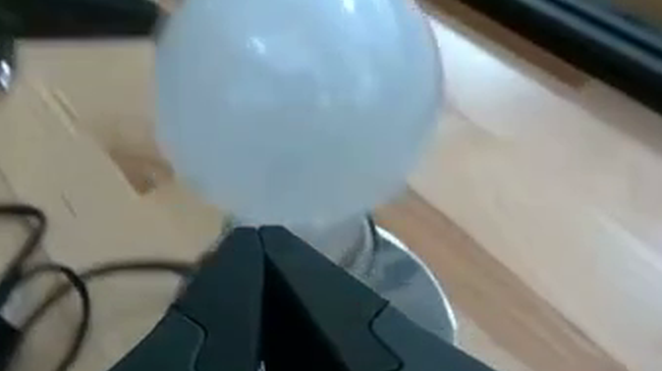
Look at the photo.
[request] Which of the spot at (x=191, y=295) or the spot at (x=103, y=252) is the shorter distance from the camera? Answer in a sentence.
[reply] Depth-wise, of the spot at (x=191, y=295) and the spot at (x=103, y=252), the nearer is the spot at (x=191, y=295).
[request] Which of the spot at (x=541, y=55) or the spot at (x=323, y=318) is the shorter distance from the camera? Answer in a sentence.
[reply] Depth-wise, of the spot at (x=541, y=55) and the spot at (x=323, y=318), the nearer is the spot at (x=323, y=318).
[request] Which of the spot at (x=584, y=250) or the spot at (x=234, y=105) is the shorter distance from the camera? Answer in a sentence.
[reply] Depth-wise, of the spot at (x=584, y=250) and the spot at (x=234, y=105), the nearer is the spot at (x=234, y=105).
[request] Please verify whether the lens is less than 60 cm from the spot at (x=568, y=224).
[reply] yes
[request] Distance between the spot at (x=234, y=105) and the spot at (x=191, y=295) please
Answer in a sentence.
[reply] The real-world distance between the spot at (x=234, y=105) and the spot at (x=191, y=295) is approximately 3.7 cm.
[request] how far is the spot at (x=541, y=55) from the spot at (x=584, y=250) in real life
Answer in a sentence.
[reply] As the crow flies, the spot at (x=584, y=250) to the spot at (x=541, y=55) is 10.7 cm.
